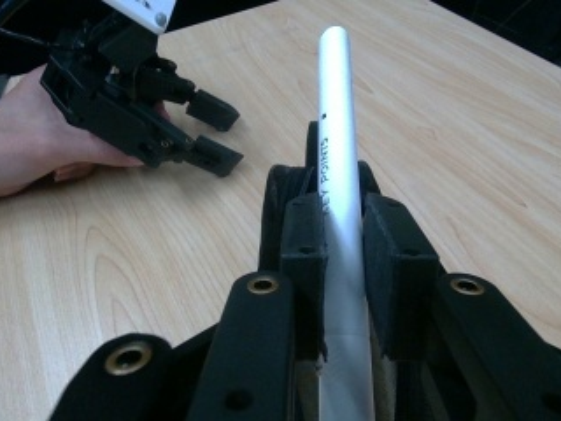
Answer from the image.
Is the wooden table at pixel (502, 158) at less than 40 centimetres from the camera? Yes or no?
Yes.

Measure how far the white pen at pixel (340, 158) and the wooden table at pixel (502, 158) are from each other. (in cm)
26.2 centimetres.

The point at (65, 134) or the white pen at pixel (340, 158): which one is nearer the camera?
The white pen at pixel (340, 158).

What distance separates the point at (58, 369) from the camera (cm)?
22.4 centimetres.

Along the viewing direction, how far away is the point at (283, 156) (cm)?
32.3 centimetres.

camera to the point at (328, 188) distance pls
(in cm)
10.3 centimetres.

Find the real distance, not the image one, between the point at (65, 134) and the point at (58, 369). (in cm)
15.2 centimetres.

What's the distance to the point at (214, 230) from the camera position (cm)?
27.9 centimetres.

